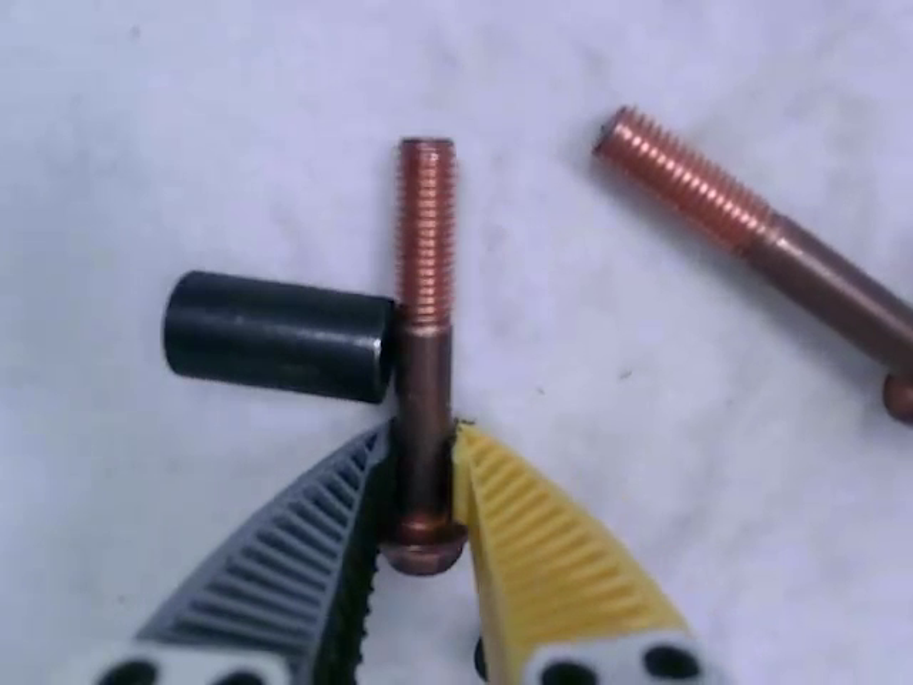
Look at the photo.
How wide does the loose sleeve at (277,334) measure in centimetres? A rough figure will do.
About 2 centimetres.
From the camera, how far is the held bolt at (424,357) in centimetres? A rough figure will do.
About 11 centimetres.
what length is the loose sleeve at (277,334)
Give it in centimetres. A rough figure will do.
About 4 centimetres.
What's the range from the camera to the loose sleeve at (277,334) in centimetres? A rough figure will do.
About 10 centimetres.
